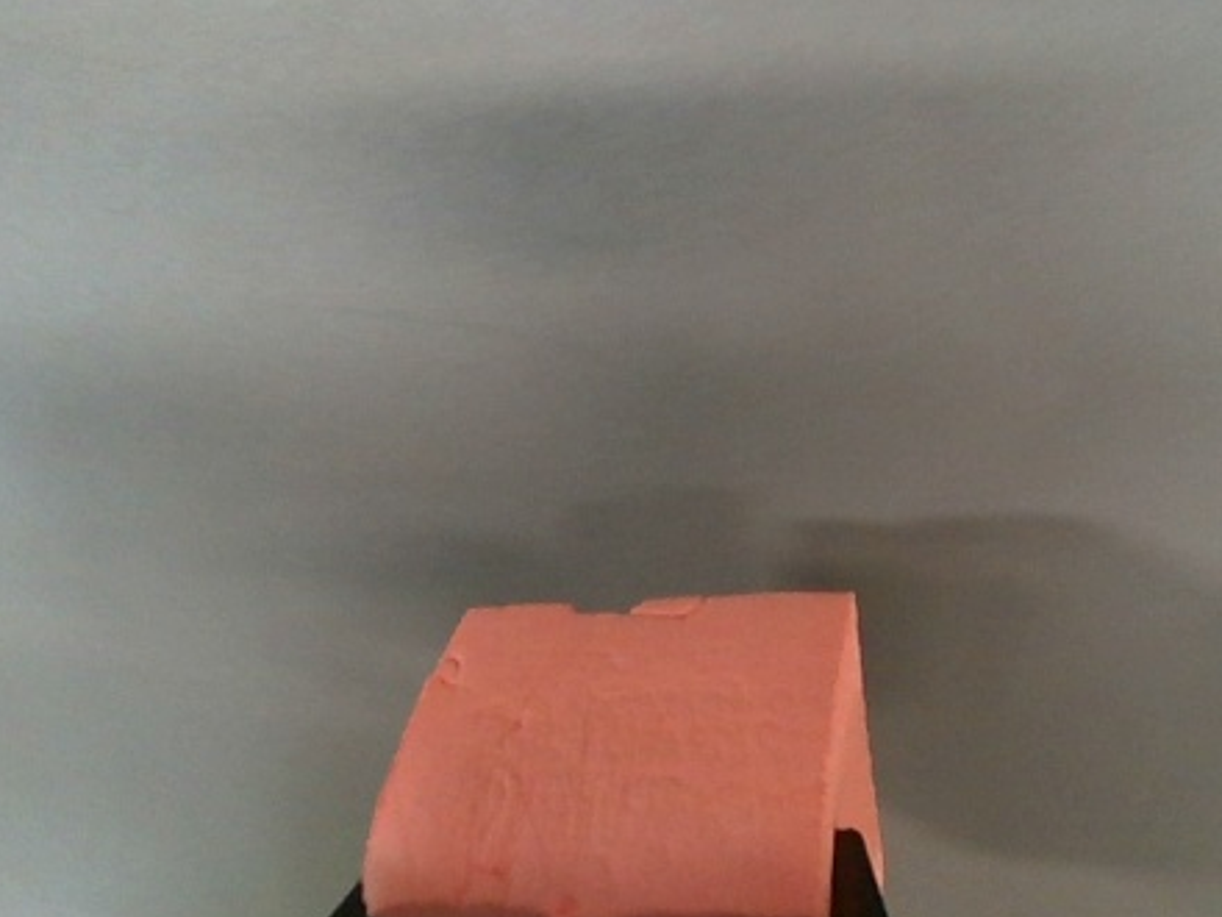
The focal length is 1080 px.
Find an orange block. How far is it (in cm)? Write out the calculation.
Location: (617, 796)
Edge pixels: (365, 872), (829, 872)
Size in pixels = 829 - 365 = 464 px
Actual size: about 5.7 cm
Depth = focal length * actual size / size in pixels = 1080 * 5.7 / 464 = 13.3 cm
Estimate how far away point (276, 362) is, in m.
0.26
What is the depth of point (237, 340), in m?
0.27
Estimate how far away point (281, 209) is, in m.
0.25
